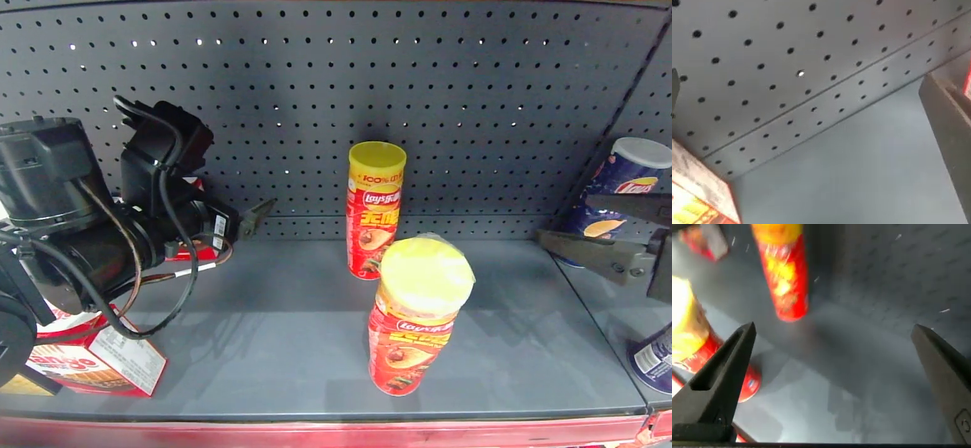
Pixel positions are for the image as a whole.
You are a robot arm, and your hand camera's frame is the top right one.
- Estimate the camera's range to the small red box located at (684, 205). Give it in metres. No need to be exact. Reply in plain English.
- The small red box located at (684, 205) appears at a camera distance of 0.21 m.
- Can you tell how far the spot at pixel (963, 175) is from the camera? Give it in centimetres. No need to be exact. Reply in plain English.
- In camera coordinates, the spot at pixel (963, 175) has a depth of 11 cm.
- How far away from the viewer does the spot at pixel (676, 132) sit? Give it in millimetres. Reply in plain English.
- The spot at pixel (676, 132) has a depth from the camera of 225 mm.
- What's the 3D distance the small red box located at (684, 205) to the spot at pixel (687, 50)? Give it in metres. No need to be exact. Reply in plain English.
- A straight line from the small red box located at (684, 205) to the spot at pixel (687, 50) would be 0.11 m long.
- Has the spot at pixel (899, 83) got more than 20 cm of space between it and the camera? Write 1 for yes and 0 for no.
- 1
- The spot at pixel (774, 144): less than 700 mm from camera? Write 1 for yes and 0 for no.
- 1
